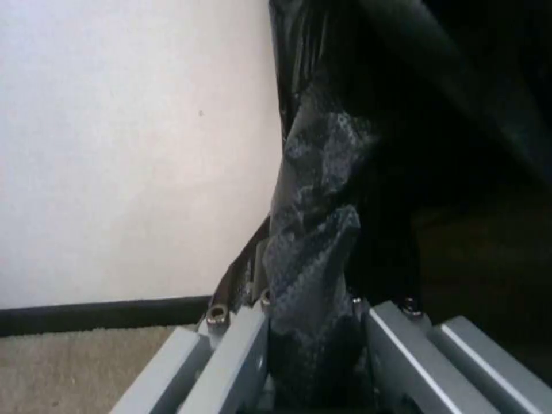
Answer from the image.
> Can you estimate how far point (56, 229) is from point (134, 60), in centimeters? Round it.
28 centimeters
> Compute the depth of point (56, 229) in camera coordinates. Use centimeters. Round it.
45 centimeters
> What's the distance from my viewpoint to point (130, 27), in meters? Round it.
0.31 meters
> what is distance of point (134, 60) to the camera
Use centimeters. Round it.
33 centimeters
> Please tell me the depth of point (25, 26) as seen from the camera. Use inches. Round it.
12 inches
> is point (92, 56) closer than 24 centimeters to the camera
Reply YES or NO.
NO
